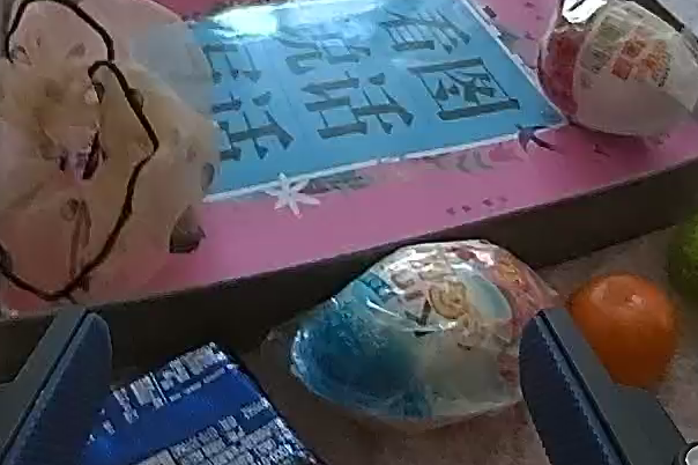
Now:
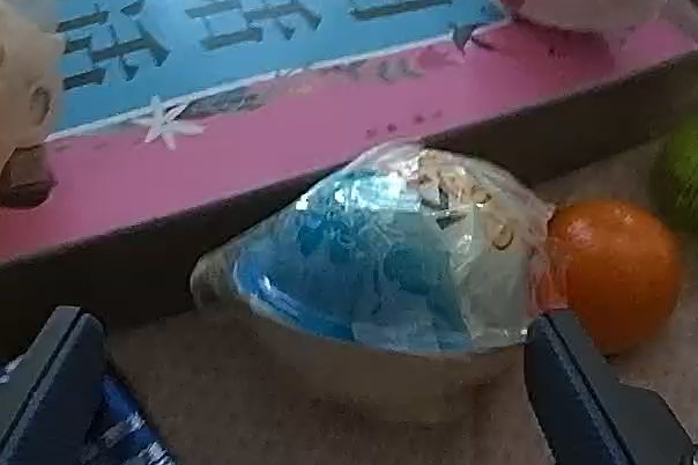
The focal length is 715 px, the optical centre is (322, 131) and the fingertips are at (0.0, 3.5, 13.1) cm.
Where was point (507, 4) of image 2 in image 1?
[564, 110]
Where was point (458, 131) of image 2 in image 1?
[517, 214]
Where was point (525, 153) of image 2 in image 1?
[567, 232]
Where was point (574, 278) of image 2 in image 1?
[595, 326]
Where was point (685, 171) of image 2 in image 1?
[691, 251]
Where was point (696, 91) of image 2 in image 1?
out of view
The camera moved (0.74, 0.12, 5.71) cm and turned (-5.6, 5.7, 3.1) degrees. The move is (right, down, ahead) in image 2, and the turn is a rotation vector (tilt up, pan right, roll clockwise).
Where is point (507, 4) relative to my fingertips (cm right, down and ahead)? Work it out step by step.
Same point in image 1: (564, 110)
Lens distortion: too large to triangulate
Depth by eye ≈ 22.9 cm
Right of the camera ≈ 6.2 cm
Down from the camera ≈ -4.2 cm
From the fingertips = (right, down, depth) − fingertips = (6.2, -4.2, 22.9) − (0.0, 3.5, 13.1) = (6.2, -7.7, 9.8) cm
Between the fingers? no
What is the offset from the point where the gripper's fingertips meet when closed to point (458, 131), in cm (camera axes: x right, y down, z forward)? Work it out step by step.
Same point in image 1: (517, 214)
Lens distortion: too large to triangulate
Depth by eye ≈ 15.8 cm
Right of the camera = (x − centre x) × depth ÷ focal length = (458 − 322) × 15.8 ÷ 715 = 3.0 cm
Down from the camera = (y − centre y) × depth ÷ focal length = (131 − 131) × 15.8 ÷ 715 = 0.0 cm
From the fingertips = (right, down, depth) − fingertips = (3.0, 0.0, 15.8) − (0.0, 3.5, 13.1) = (3.0, -3.5, 2.7) cm
Between the fingers? no
